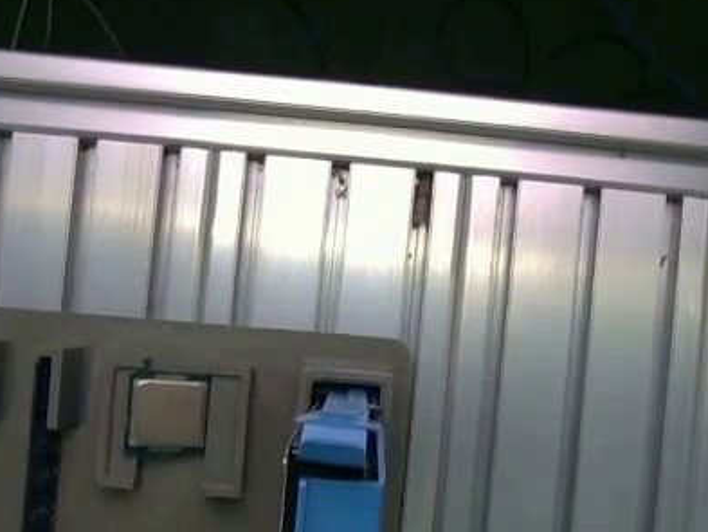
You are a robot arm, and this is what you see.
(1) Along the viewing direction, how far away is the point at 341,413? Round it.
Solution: 19 cm
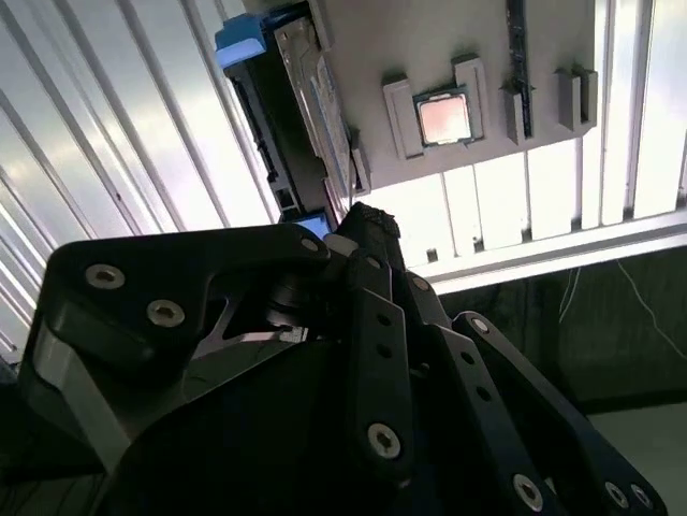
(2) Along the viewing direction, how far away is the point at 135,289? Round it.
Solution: 7 cm
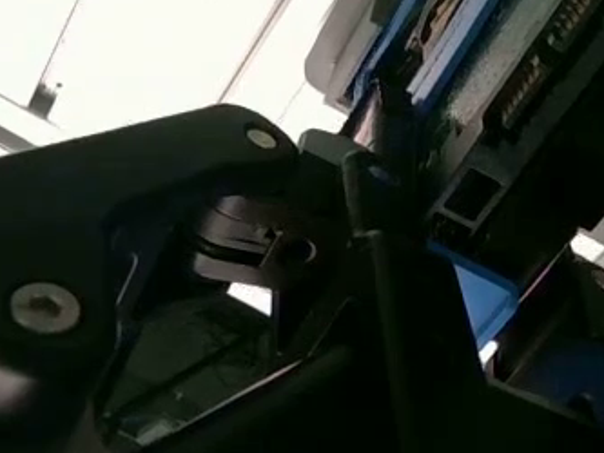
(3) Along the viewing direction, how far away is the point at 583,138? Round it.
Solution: 10 cm
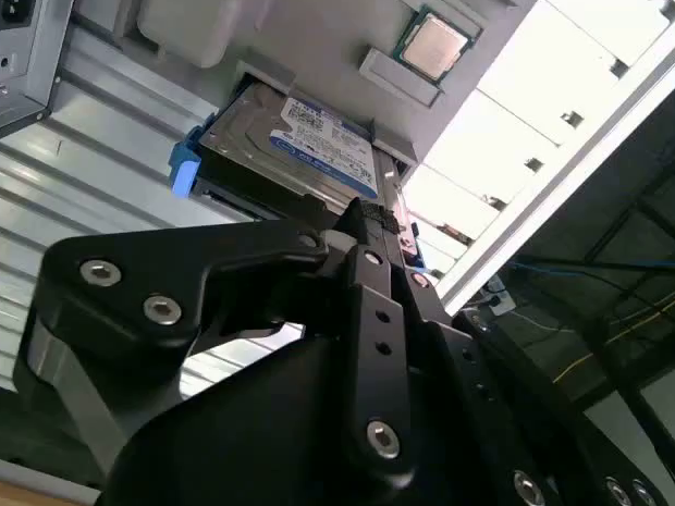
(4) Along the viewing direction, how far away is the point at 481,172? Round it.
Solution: 33 cm
